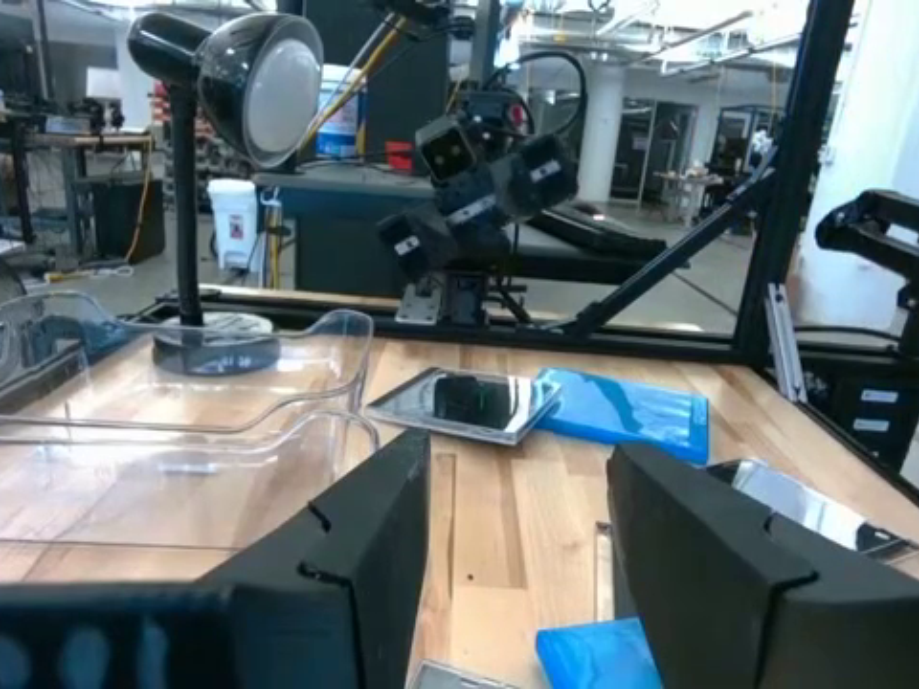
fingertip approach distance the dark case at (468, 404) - 13.8 inches
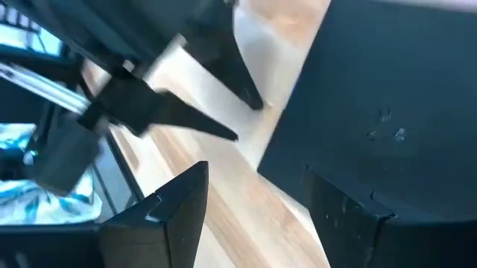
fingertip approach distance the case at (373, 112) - 1.5 inches
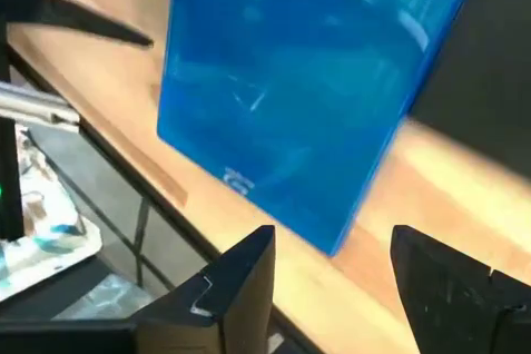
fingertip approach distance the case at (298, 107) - 3.0 inches
